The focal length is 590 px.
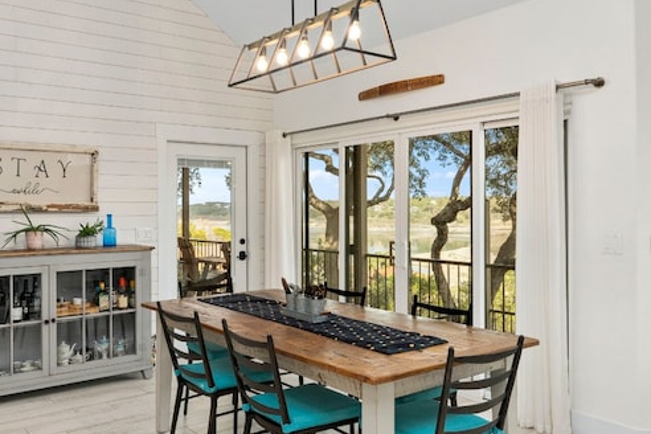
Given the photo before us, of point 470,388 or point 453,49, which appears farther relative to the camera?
point 453,49

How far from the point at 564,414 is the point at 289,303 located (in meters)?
1.78

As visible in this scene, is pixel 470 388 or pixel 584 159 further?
pixel 584 159

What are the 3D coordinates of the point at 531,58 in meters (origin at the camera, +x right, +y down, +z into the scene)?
(1.32, -1.02, 3.79)

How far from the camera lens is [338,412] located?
2.69 m

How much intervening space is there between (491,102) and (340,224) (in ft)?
5.96

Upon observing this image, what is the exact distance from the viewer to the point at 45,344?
4.26 metres

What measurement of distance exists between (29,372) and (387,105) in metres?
3.37

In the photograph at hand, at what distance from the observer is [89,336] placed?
4528 millimetres

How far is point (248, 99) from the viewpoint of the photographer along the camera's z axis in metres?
5.80

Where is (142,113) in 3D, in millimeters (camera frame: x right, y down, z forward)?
(-1609, -912, 5126)

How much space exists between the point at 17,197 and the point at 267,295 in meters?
2.15

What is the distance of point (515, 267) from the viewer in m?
3.90

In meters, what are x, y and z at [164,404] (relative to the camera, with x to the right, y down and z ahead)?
(-1.00, 1.16, 3.63)

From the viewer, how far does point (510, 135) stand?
4.01 meters

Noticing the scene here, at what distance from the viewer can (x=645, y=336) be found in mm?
3349

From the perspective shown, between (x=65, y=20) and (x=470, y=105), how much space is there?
3.28 m

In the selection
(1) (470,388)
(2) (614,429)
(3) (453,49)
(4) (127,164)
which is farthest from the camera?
(4) (127,164)

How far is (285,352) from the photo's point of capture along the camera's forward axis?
2540 millimetres

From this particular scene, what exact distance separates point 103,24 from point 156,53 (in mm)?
492

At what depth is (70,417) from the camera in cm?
391

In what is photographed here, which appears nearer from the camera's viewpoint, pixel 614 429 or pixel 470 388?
pixel 470 388

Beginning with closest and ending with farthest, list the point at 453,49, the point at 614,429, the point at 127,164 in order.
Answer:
the point at 614,429 → the point at 453,49 → the point at 127,164
